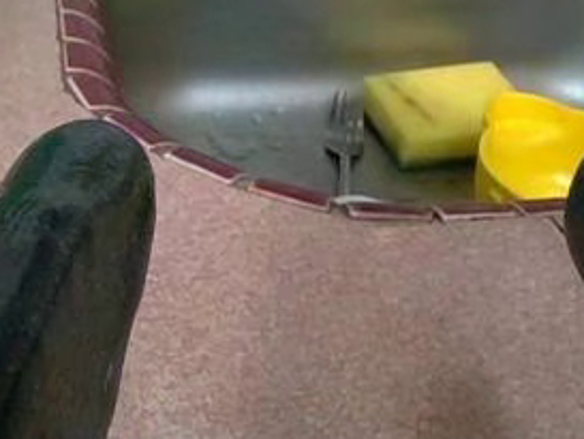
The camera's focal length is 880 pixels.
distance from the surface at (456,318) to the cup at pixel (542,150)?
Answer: 29.8 centimeters
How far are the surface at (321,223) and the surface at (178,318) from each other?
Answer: 4.1 centimeters
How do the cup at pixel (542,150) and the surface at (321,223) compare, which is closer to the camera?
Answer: the surface at (321,223)
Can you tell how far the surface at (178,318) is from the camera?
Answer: 15.3 centimeters
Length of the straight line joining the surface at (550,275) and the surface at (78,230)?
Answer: 12.2 centimeters
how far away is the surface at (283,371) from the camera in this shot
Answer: 14.6 centimeters
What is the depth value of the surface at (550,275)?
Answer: 17.6 centimeters
